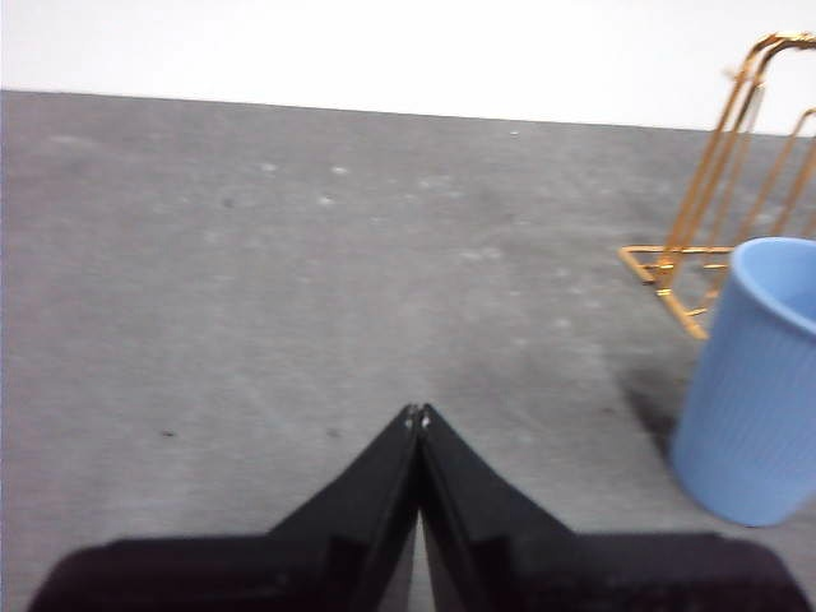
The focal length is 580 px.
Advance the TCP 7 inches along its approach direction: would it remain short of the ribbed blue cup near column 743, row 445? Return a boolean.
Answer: false
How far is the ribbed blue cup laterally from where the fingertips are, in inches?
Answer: right: 5.3 inches
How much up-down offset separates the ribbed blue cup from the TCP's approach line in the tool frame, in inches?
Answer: down: 2.6 inches
